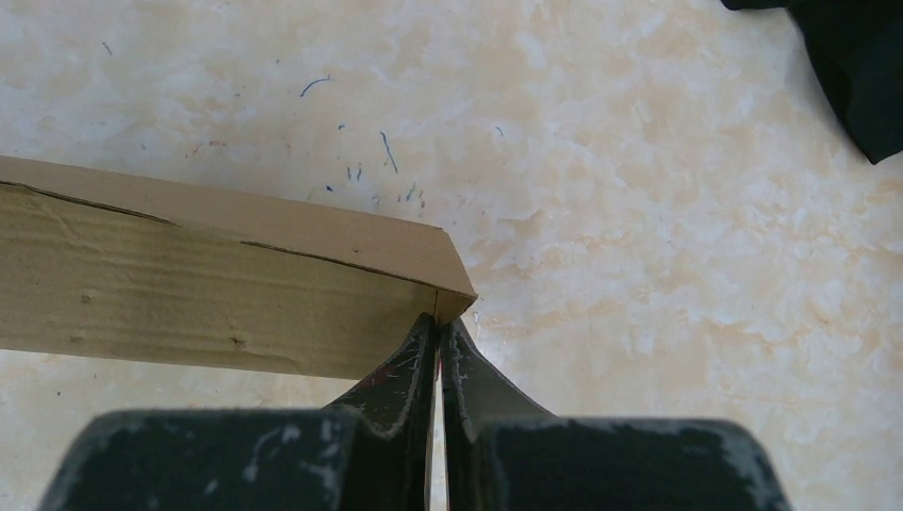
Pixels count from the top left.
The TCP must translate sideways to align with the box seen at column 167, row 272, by 7.9 cm to the left.
